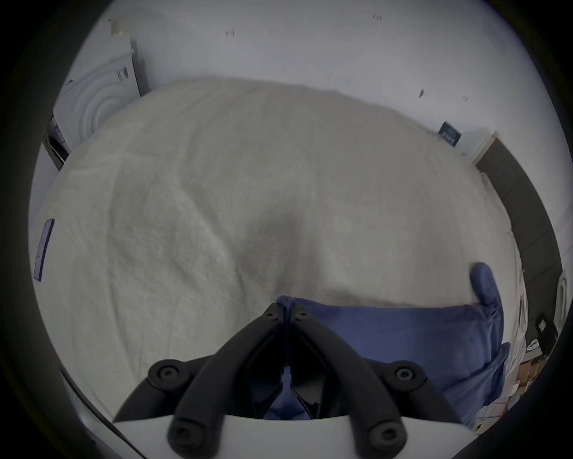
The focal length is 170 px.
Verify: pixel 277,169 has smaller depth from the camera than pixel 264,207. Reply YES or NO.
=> NO
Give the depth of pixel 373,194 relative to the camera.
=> Close to 0.239 metres.
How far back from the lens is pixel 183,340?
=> It's roughly 0.122 metres from the lens.
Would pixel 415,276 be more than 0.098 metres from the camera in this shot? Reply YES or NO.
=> YES
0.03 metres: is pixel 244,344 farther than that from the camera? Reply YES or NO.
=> YES
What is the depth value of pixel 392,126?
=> Pixel 392,126 sits about 0.435 metres away.
